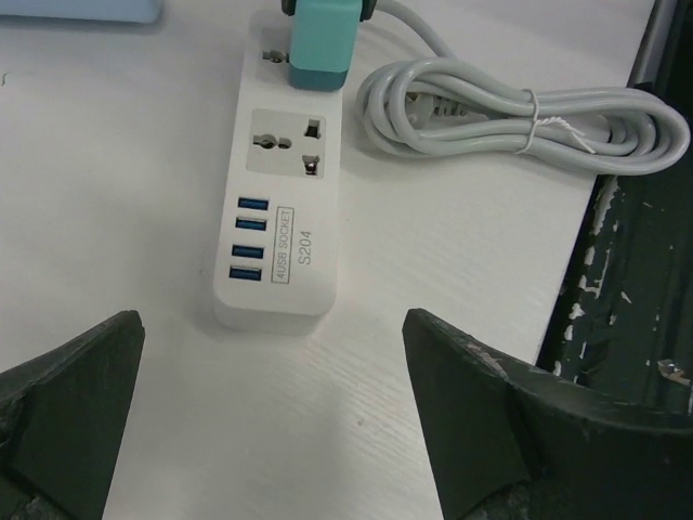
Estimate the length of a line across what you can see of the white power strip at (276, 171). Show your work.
True size: about 4.8 cm
Edges: (228, 168), (338, 176)
Size in pixels = sqrt((338 - 228)^2 + (176 - 168)^2) = 110 px
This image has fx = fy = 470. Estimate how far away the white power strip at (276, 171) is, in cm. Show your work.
Depth = focal length * true size / size in pixels = 470 * 4.8 / 110 = 20.5 cm
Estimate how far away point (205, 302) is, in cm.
20.9
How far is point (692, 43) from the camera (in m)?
0.300
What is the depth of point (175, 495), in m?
0.176
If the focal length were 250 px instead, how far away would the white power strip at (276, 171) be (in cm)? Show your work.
Depth = focal length * true size / size in pixels = 250 * 4.8 / 110 = 10.9 cm
